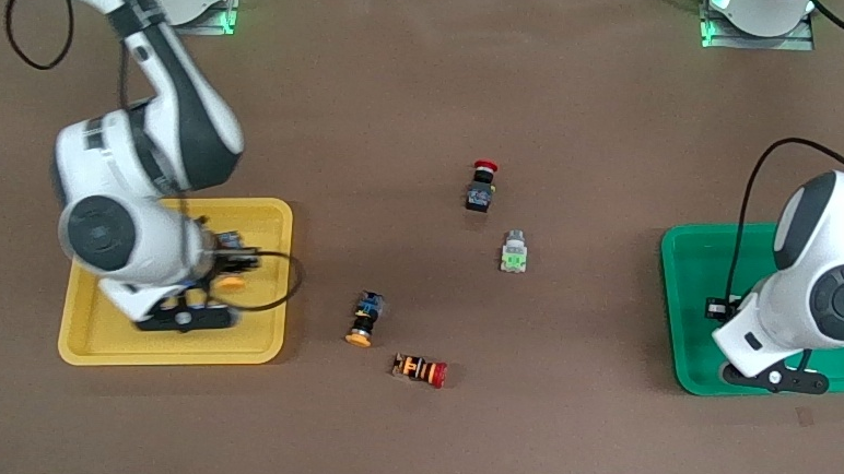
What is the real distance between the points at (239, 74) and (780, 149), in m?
0.92
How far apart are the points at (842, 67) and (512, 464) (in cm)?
88.3
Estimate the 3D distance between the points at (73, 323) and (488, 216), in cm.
64.8
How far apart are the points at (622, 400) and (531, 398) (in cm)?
13.4
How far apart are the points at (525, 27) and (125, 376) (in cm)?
86.8
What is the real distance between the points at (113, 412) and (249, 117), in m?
0.52
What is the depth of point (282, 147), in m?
1.18
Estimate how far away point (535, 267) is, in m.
1.11
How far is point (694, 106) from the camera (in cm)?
120.4
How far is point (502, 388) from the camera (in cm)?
105.3
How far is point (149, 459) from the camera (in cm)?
102.1
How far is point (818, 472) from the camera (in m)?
1.01
